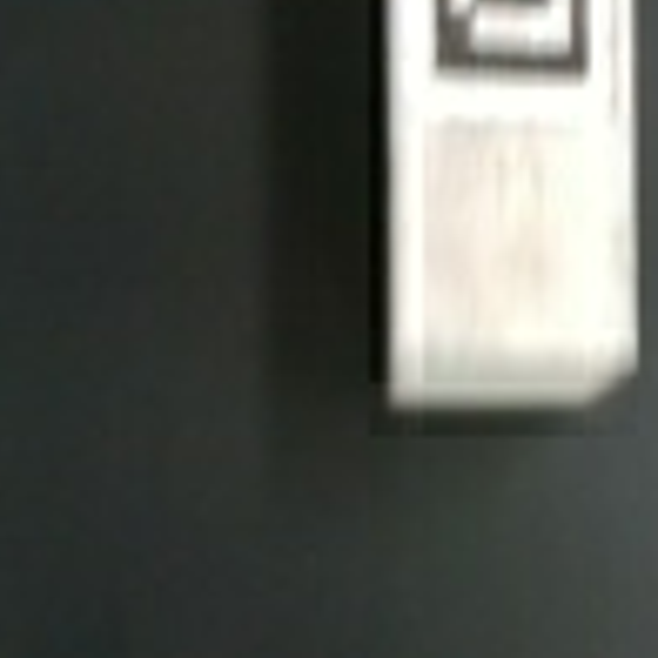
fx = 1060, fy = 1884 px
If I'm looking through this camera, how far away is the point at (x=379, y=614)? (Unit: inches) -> 6.2 inches
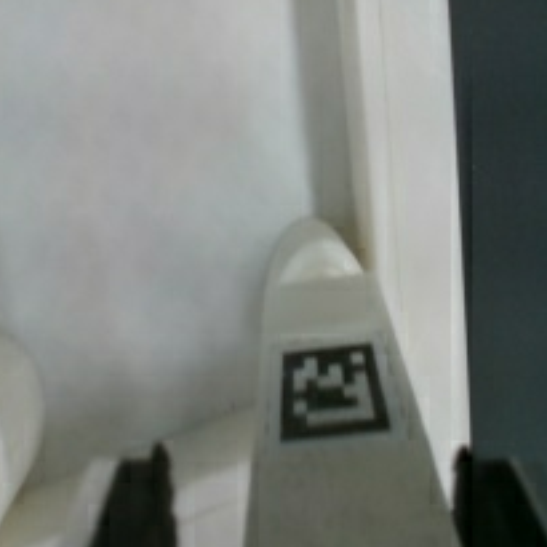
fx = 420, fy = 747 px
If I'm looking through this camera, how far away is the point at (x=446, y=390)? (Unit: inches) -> 5.5 inches
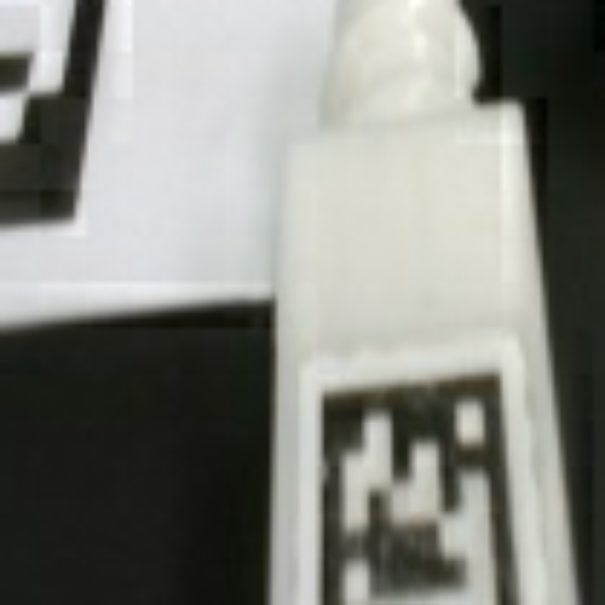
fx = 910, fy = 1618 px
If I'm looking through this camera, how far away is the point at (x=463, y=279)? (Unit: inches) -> 4.0 inches
